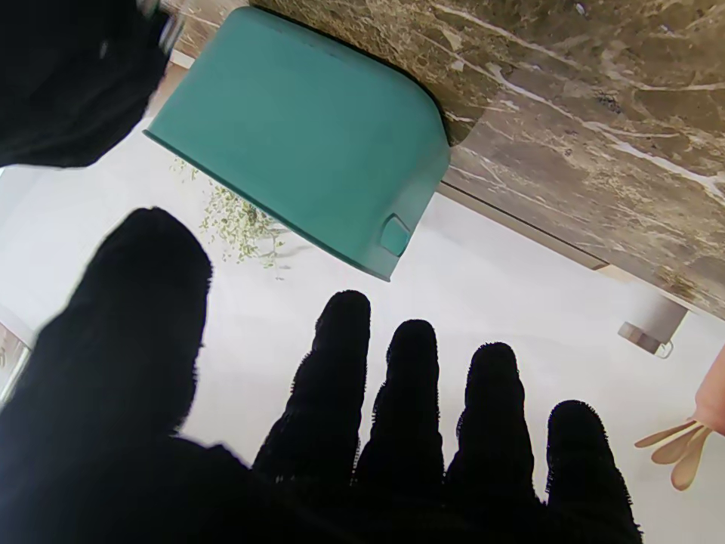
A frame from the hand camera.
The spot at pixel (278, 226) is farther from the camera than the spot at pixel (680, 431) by 257 mm.
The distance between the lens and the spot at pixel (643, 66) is 183 mm.
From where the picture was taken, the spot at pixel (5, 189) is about 1000 mm away.
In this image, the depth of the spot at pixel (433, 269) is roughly 622 mm.
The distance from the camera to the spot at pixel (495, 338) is 569 mm.
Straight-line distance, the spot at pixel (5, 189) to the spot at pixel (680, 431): 1391 mm.
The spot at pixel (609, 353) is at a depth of 517 mm.
